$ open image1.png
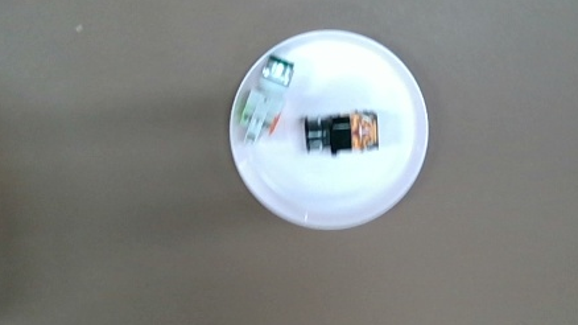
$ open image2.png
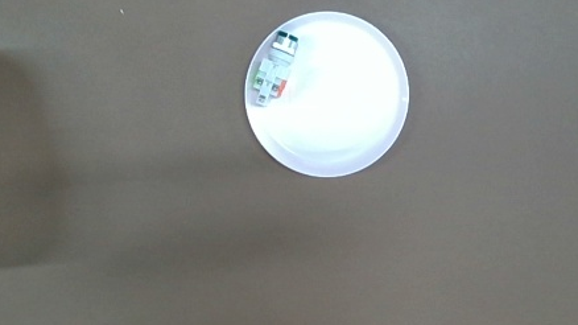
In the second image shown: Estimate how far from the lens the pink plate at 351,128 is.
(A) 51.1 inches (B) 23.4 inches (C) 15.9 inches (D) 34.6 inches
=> B
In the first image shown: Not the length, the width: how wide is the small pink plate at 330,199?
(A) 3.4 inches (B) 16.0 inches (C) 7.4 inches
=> C
